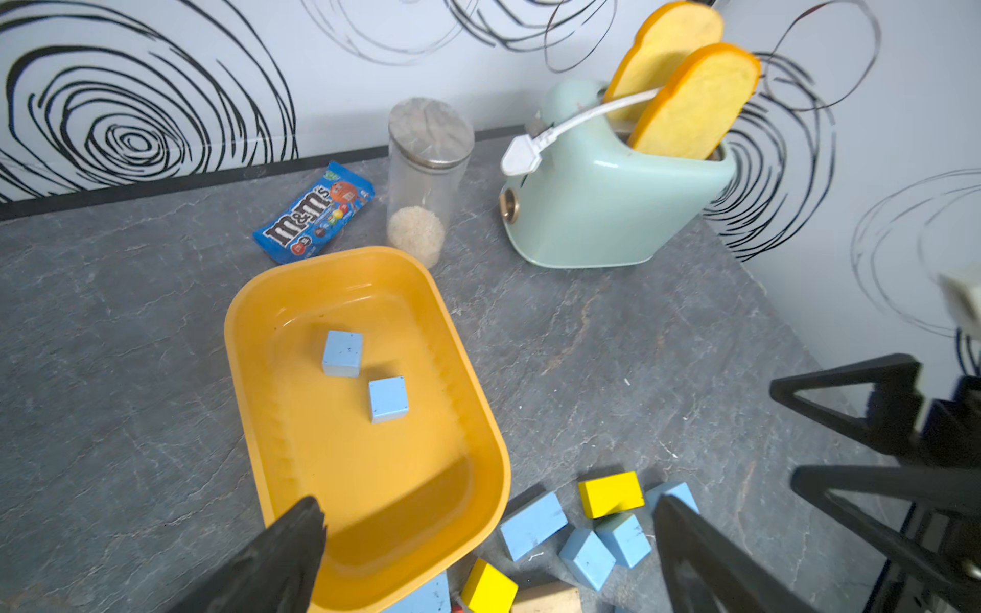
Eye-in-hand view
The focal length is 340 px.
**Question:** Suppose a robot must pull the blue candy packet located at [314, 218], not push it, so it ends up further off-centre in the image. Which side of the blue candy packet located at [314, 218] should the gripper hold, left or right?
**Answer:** Left

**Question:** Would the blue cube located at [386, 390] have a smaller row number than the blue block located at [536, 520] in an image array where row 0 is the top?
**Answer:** Yes

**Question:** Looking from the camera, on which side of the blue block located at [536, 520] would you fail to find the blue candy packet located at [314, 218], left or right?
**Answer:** Right

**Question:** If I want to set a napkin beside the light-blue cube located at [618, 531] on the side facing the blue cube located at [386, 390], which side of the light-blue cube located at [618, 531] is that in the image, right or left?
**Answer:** Left

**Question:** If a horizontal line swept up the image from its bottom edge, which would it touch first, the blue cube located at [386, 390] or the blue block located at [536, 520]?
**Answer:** The blue block

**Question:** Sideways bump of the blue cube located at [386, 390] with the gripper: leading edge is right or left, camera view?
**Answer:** Left

